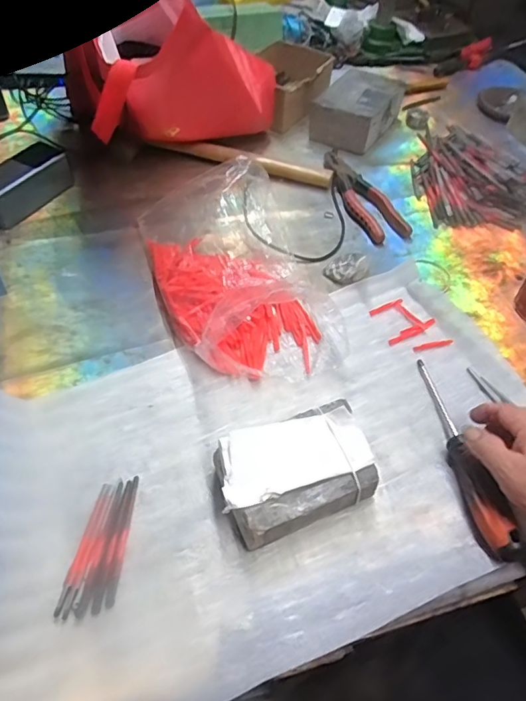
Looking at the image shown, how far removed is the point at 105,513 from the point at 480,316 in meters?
0.447

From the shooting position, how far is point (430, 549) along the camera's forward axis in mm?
404

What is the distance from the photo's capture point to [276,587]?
38.1cm

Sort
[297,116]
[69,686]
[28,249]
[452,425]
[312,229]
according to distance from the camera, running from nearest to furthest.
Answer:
[69,686] → [452,425] → [28,249] → [312,229] → [297,116]

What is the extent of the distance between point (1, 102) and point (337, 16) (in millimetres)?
721

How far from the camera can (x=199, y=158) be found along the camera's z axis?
74.8 centimetres

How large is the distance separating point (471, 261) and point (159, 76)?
17.19 inches

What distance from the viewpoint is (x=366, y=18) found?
112.0 centimetres

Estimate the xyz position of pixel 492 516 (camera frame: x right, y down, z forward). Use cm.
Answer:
(18.1, 13.1, 39.6)

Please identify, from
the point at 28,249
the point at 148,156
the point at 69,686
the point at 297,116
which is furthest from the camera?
the point at 297,116

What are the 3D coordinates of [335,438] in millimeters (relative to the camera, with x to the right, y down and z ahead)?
(61, 73, 418)

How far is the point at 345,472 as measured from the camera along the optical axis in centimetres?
40.6

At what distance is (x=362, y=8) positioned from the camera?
45.40 inches

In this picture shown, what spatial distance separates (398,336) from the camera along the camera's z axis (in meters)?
0.552

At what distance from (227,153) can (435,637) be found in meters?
0.661

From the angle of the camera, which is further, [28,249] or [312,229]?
[312,229]

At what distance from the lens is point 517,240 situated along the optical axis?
66.9cm

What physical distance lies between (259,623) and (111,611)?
4.39 inches

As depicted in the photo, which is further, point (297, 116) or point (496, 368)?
point (297, 116)

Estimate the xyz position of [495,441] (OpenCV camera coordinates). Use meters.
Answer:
(0.188, 0.073, 0.406)

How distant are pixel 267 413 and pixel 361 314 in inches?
6.72

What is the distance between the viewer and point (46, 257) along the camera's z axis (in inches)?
23.85

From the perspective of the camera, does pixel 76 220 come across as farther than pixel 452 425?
Yes
